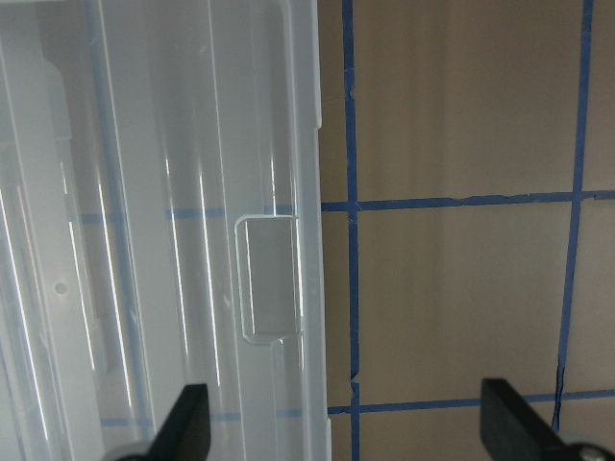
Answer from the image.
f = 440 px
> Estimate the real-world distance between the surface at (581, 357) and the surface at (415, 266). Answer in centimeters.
23.2 cm.
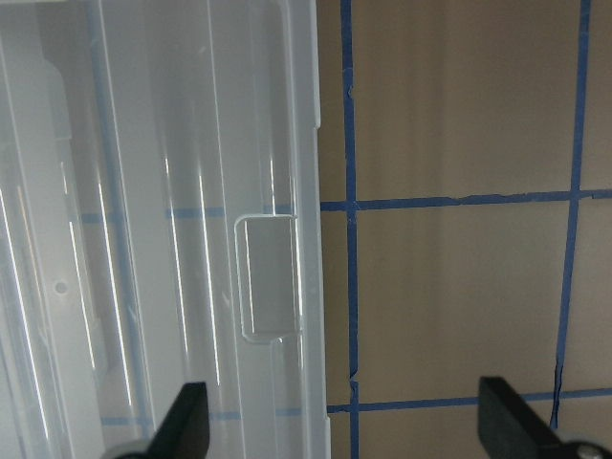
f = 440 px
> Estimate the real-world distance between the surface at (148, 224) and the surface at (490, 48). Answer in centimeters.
38.9 cm.
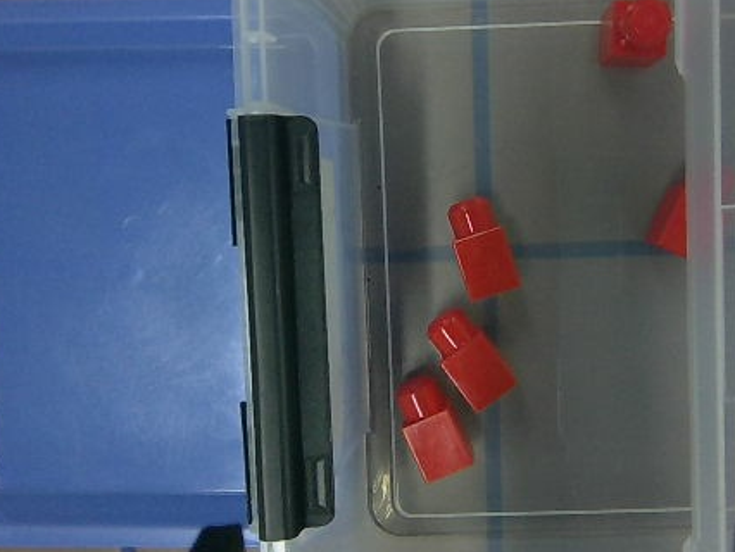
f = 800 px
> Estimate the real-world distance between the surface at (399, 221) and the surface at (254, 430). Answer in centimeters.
20.6 cm.
